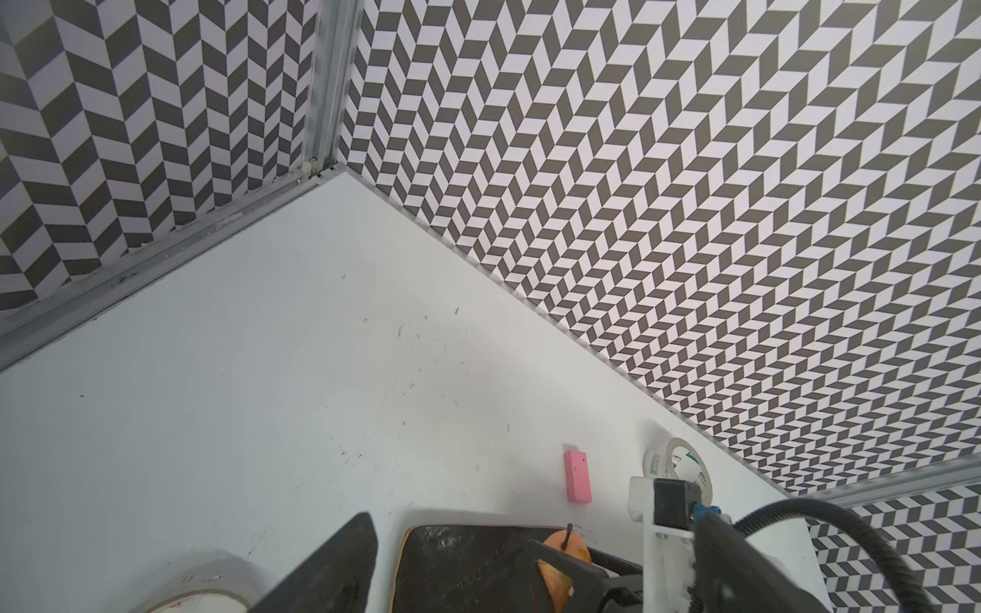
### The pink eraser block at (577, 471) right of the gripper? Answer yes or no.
yes

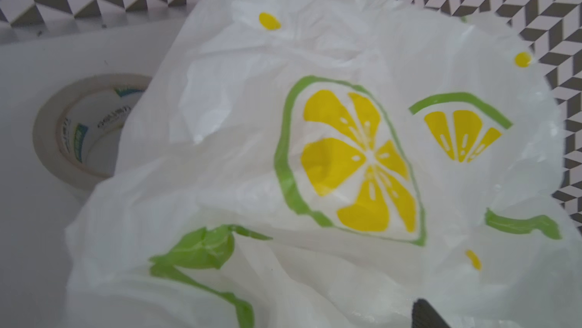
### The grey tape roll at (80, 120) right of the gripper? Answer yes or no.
no

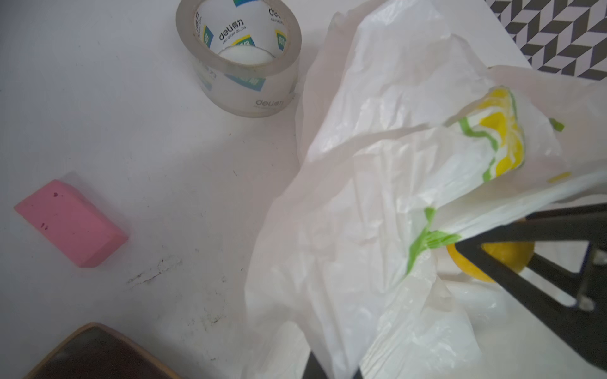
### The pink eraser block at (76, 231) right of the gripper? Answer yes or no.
no

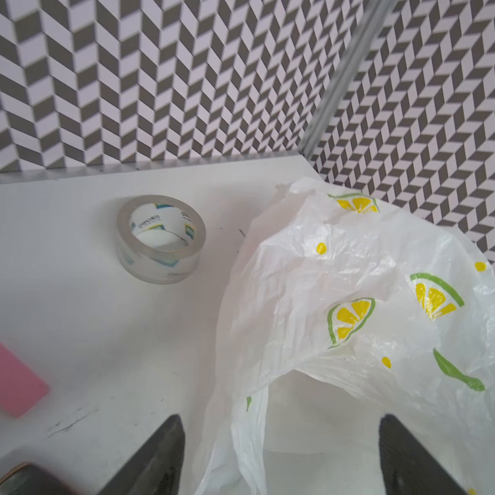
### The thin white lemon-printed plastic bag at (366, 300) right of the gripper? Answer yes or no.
yes

